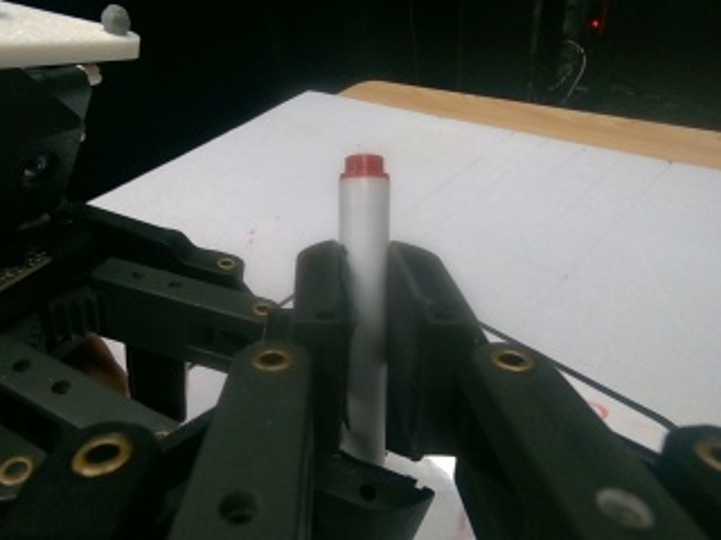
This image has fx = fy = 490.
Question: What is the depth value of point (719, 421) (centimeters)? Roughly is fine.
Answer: approx. 21 cm

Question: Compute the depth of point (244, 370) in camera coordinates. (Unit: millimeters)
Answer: approx. 67 mm

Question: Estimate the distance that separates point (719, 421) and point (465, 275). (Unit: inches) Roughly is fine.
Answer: approx. 5 in

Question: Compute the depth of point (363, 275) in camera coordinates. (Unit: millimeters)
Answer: approx. 97 mm

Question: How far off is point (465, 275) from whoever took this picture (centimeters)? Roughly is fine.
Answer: approx. 30 cm

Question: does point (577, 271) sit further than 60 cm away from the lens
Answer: no

